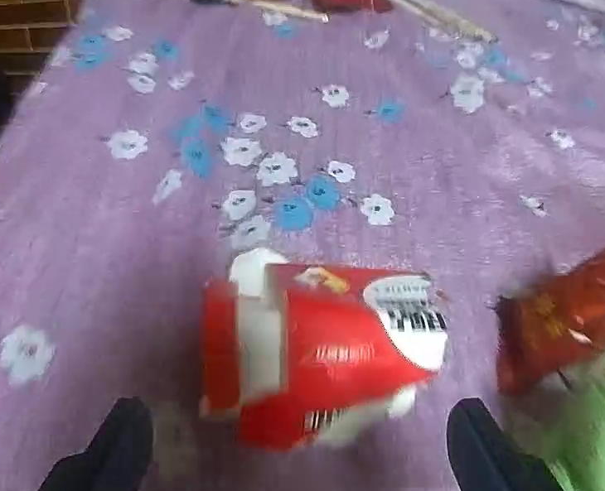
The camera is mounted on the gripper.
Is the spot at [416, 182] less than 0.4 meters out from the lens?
yes
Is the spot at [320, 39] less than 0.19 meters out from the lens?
no
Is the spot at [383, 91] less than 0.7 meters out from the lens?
yes
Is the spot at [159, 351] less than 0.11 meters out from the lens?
no
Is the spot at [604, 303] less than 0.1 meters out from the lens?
no
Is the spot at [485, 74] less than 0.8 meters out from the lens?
yes
